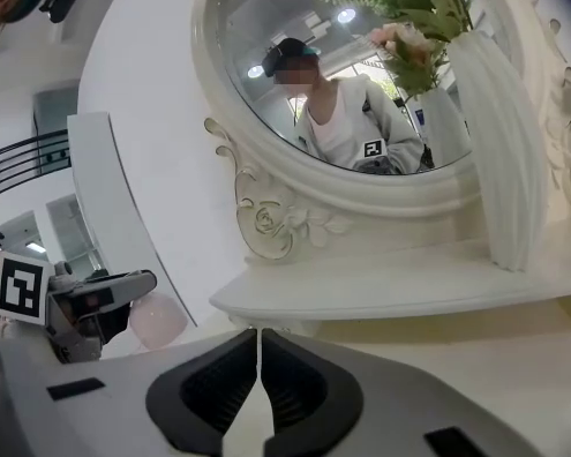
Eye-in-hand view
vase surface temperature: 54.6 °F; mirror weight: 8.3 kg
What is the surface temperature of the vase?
54.6 °F
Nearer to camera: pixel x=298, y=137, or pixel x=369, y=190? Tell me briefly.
That's pixel x=369, y=190.
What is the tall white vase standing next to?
The tall white vase is next to the round mirror, on the white shelf.
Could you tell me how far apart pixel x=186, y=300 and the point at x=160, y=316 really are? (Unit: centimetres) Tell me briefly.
approx 76 centimetres
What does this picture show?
A gripper's black-tipped jaws point towards a white shelf with a vase of flowers and an ornate mirror reflecting a person in a cap, while another gripper holds something pale pink on the left.
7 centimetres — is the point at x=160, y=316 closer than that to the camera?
No.
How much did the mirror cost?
Can't tell from the photo.
